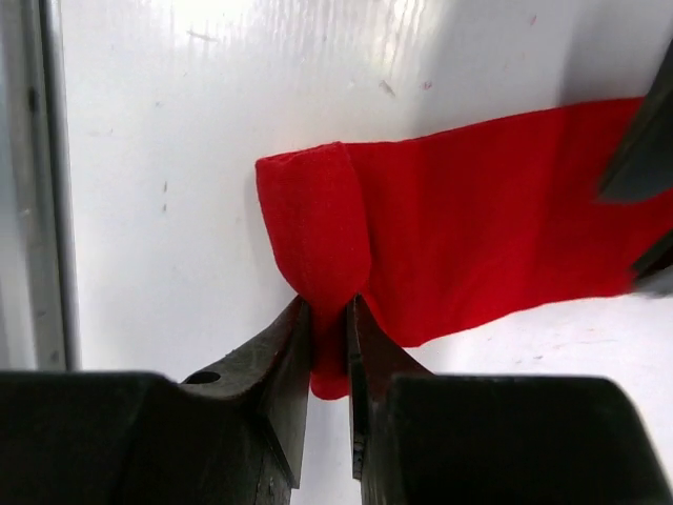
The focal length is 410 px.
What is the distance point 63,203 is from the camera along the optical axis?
0.15 meters

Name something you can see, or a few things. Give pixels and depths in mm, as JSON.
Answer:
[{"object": "table", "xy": [179, 158], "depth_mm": 149}, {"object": "red sock", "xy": [473, 226], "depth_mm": 158}]

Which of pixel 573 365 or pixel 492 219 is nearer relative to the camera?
pixel 492 219

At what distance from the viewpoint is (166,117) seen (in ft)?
0.47

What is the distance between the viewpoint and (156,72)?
0.14 m

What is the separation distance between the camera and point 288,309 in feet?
0.41

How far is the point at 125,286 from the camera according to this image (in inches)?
6.42

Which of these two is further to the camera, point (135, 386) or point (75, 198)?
point (75, 198)

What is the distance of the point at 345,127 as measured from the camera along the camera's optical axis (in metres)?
0.15

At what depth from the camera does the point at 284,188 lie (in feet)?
0.40

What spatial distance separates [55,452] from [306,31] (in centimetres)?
14.1

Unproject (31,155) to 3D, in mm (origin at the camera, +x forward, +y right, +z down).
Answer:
(142, -109, -33)

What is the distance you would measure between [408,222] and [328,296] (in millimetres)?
44

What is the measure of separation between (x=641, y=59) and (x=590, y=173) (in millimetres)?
45

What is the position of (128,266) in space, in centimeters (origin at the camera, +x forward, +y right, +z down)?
(16.1, -8.4, 0.6)

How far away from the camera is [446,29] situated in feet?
0.47

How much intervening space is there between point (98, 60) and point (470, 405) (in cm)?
15.8

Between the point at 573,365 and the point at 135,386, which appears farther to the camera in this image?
the point at 573,365
